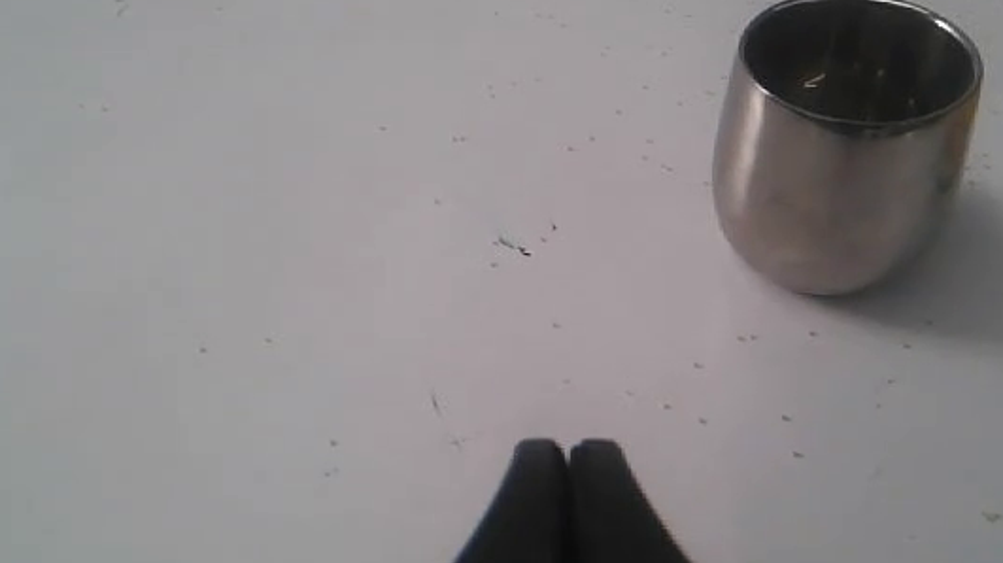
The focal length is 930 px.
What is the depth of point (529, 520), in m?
0.093
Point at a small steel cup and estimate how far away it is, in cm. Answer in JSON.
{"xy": [850, 102], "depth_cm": 30.3}
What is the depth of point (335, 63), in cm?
39.6
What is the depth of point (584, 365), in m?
0.274
